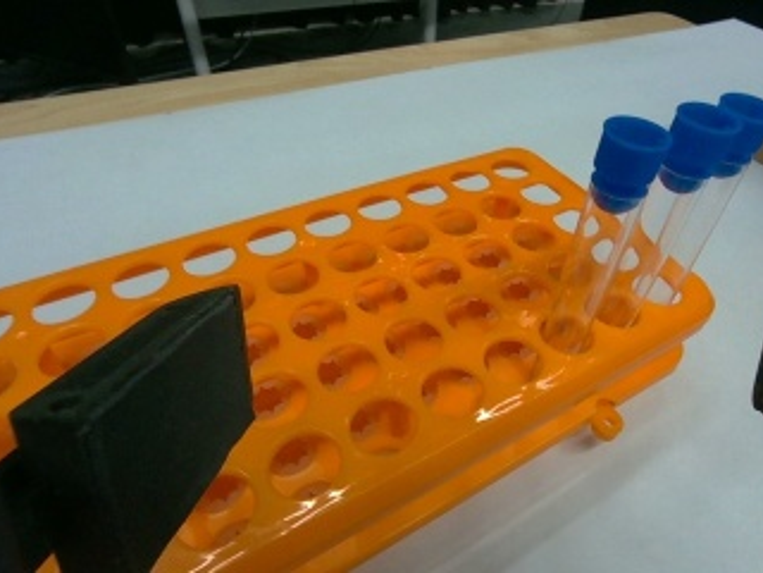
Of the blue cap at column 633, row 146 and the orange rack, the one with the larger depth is the orange rack.
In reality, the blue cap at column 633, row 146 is 1.5 centimeters wide.
